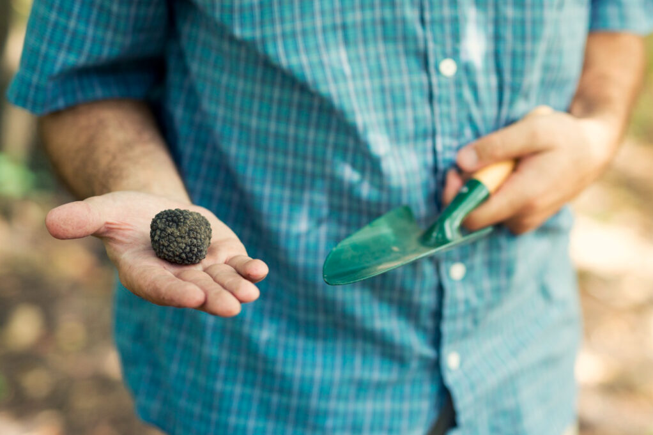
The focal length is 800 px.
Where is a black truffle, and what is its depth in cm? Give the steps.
Location: (180, 236)
Opposite edges: (150, 228), (209, 243)
Span in the image = √((209 - 150)² + (243 - 228)²) = 61 px
Actual span ≈ 4.5 cm
Depth = focal length · actual span / span in the image = 800 · 4.5 / 61 = 59.0 cm
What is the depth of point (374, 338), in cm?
70.7
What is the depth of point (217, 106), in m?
0.693
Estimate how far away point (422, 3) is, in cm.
66.7
